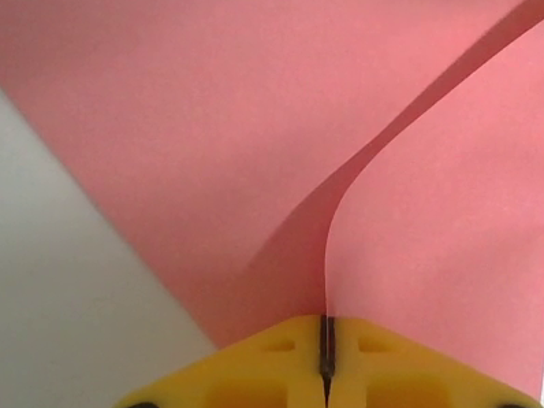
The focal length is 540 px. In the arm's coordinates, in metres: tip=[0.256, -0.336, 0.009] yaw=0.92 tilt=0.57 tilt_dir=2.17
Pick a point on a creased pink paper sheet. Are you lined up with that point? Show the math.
Creased pink paper sheet: at (254, 21)
Going straight down, the gripper lands at: (324, 338)
Offset right in the image: about -0.013 m
Offset up in the image: about 0.057 m
Image right, in the arm's axes = (cos(yaw), sin(yaw)) = (cos(0.92), sin(0.92)) = (0.606, 0.796)
Image up, in the arm's axes = (-sin(yaw), cos(yaw)) = (-0.796, 0.606)
Move = offset right * image right + offset up * image up = -0.013 * (0.606, 0.796) + 0.057 * (-0.796, 0.606) = (-0.053, 0.024) m
New position = tip + move = (0.256, -0.336) + (-0.053, 0.024) = (0.203, -0.312) m
Length of the move = sqrt((-0.053)^2 + 0.024^2) = 0.058 m
Lined up (within 0.02 m)? 0.058 >= 0.02, so no
